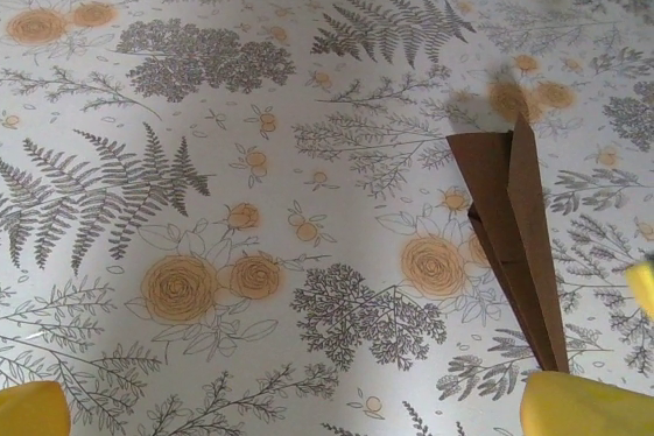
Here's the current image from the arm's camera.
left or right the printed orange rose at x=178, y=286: left
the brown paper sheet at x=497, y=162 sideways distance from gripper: right 14 centimetres
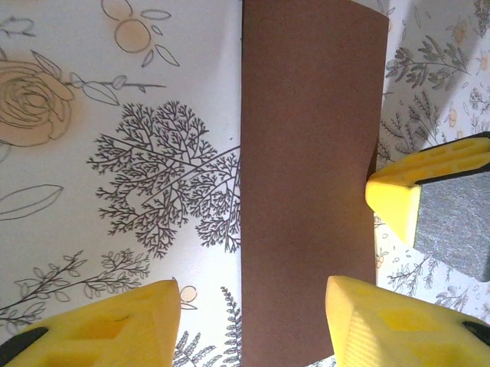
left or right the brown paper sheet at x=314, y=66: right
